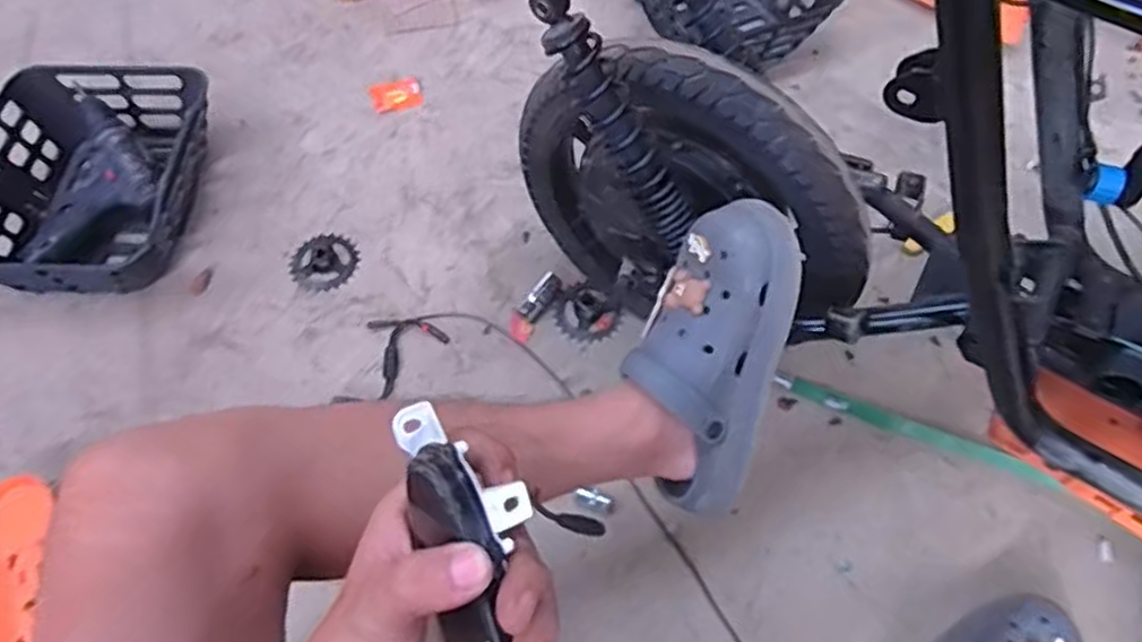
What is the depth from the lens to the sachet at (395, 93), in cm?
119.6
